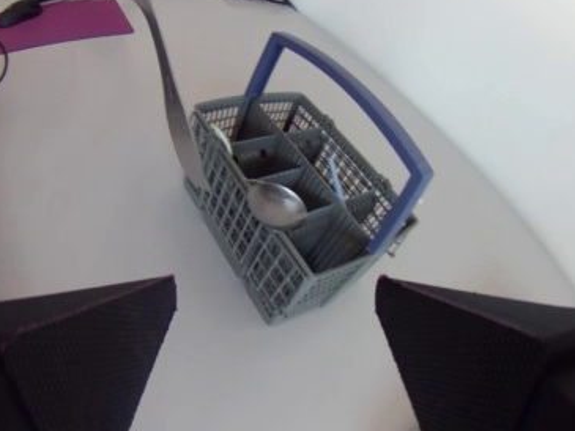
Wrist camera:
| point (487,307) depth | 6.5 cm |
| the basket located at (326,249) z distance from camera | 35.7 cm |
| farther one between point (95,187) and point (204,417) | point (95,187) |
| closest to lens, point (216,361) or point (152,238) | point (216,361) |
